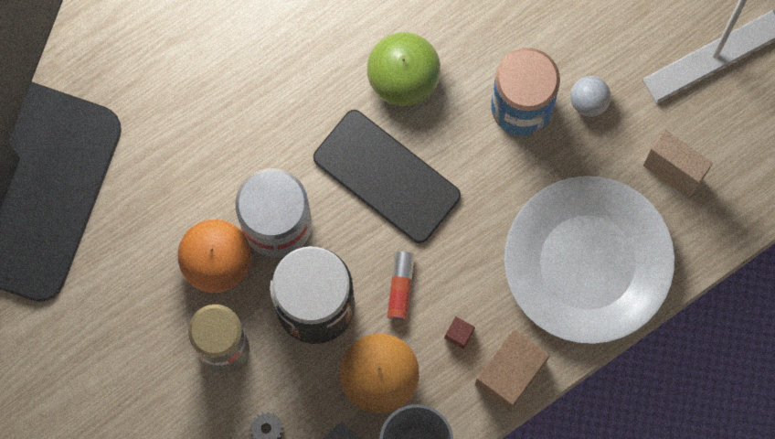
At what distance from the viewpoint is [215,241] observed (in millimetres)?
2424

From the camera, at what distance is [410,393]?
7.915 ft

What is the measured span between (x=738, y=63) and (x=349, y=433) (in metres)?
0.581

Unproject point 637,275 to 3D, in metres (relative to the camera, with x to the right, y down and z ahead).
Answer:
(0.262, 0.059, 2.480)

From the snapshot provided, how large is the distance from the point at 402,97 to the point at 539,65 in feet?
0.513

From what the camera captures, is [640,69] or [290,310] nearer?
[290,310]

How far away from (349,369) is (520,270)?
0.704 feet

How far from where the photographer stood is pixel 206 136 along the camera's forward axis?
99.07 inches

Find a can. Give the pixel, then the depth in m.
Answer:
(218, 338), 2.339 m

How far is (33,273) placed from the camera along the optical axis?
2479mm

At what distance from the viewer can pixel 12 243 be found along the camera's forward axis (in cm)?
248.5

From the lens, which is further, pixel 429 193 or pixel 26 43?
pixel 429 193

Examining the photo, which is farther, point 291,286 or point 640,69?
point 640,69

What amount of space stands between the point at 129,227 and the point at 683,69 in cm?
61.1

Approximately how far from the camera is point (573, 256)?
8.154 ft

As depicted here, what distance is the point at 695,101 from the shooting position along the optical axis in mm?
2521

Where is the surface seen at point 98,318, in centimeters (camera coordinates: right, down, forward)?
(-30.3, 10.4, 247.9)

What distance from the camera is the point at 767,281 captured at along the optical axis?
3226 millimetres
